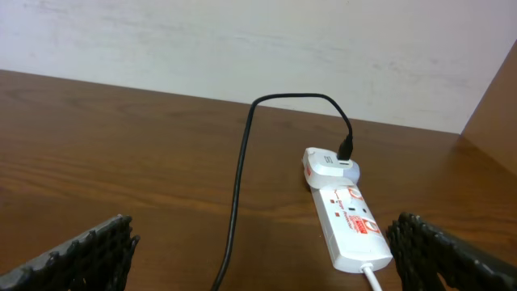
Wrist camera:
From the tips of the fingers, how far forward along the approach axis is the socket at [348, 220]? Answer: 17.4 centimeters
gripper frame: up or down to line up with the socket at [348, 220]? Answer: down
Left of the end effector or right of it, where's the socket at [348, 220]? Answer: right
